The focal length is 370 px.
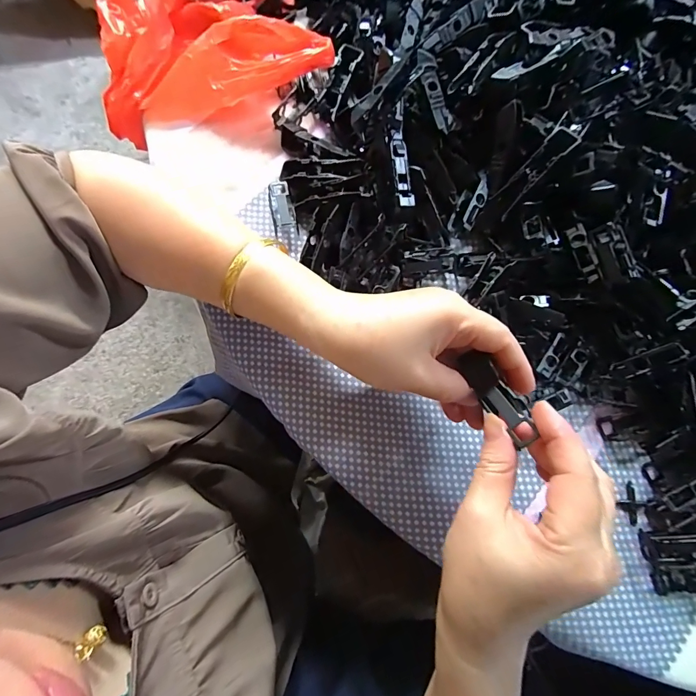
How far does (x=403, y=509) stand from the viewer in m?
0.251

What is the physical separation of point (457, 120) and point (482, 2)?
100 millimetres

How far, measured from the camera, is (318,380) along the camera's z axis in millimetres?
270

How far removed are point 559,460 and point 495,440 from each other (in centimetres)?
3.2

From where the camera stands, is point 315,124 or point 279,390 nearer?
point 279,390

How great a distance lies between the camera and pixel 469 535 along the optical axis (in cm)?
18.2

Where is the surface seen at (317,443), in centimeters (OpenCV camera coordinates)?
(-2.1, 6.6, 25.9)

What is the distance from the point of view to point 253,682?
9.30 inches

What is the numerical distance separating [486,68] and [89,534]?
39.8 centimetres

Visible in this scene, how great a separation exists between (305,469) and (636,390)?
0.417 meters

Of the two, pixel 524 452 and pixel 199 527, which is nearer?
pixel 524 452

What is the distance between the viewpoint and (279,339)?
27.6cm

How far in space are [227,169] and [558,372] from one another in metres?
0.304

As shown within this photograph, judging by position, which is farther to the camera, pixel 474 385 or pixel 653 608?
pixel 653 608

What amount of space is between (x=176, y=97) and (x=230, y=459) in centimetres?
36.8

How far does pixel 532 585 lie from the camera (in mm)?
158

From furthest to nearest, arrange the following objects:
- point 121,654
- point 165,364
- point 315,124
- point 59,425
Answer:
1. point 165,364
2. point 315,124
3. point 121,654
4. point 59,425

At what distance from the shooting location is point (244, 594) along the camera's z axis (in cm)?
27.0

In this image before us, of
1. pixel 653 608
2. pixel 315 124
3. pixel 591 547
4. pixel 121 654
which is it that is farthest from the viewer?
pixel 315 124

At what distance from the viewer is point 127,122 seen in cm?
32.2

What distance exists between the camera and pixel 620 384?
0.274 m

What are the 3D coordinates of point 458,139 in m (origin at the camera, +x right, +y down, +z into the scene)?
(0.085, -0.161, 0.287)

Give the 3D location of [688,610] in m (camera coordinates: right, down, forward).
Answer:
(0.227, 0.174, 0.248)
